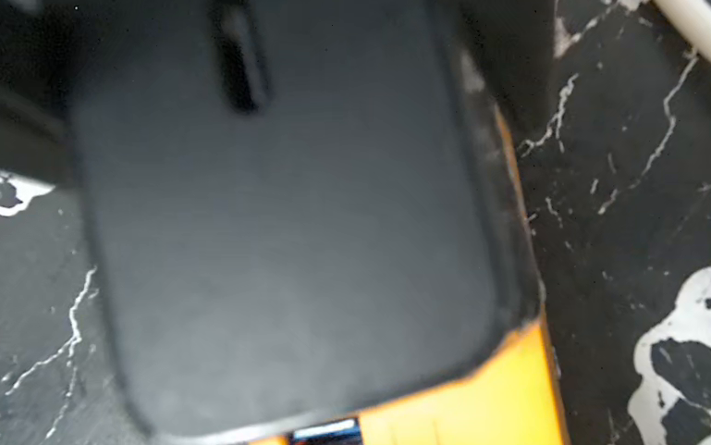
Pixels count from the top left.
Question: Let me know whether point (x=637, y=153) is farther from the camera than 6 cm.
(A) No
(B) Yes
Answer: B

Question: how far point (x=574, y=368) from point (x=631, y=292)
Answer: 1.8 cm

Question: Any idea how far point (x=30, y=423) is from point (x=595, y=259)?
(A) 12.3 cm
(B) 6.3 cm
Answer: A

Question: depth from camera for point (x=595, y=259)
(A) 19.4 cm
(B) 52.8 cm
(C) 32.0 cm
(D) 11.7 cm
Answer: D

